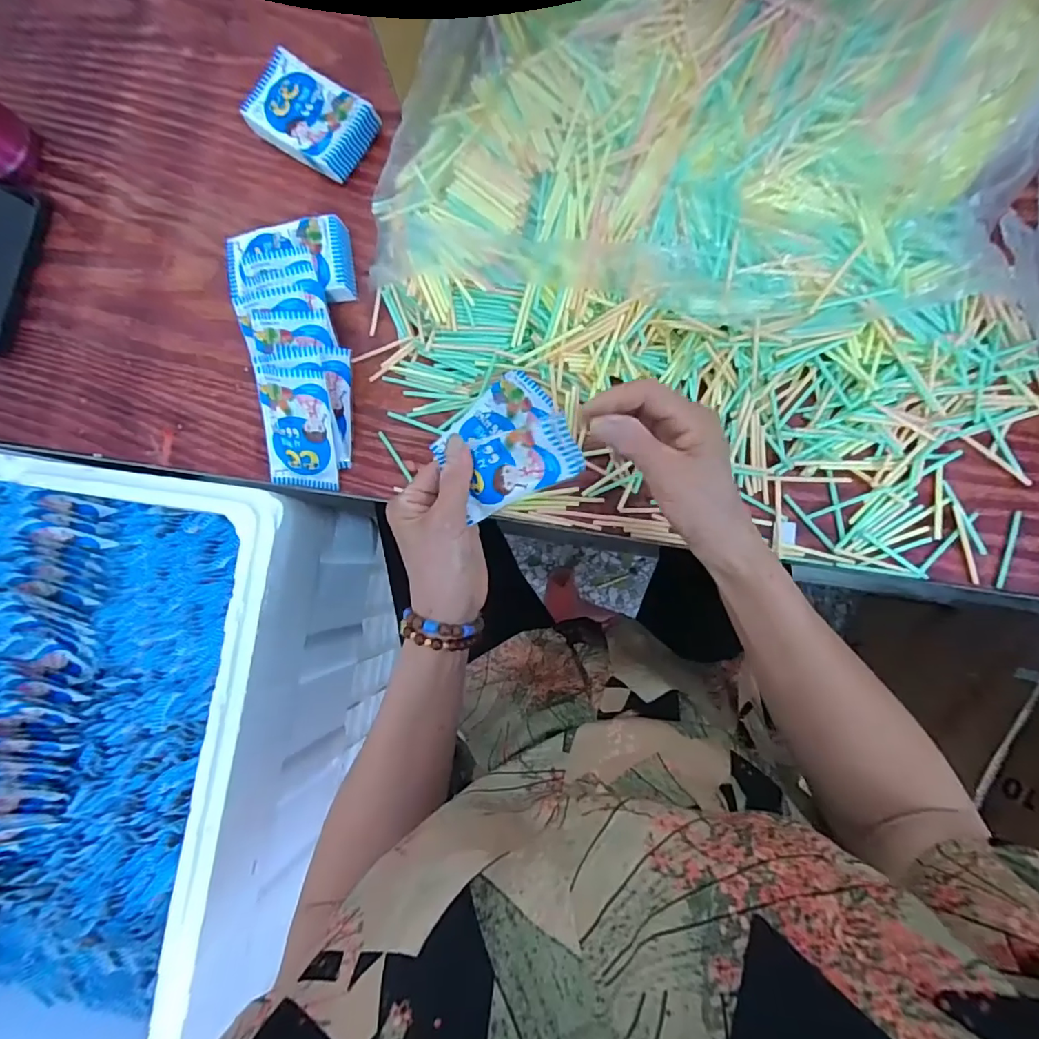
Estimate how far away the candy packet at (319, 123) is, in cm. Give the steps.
Opposite edges: (256, 81), (367, 152)
Physical size ≈ 12.2 cm
Size in the image = √((367 - 256)² + (152 - 81)²) = 132 px
Focal length ≈ 520 px
Depth = focal length × physical size / size in the image = 520 × 12.2 / 132 = 48.1 cm
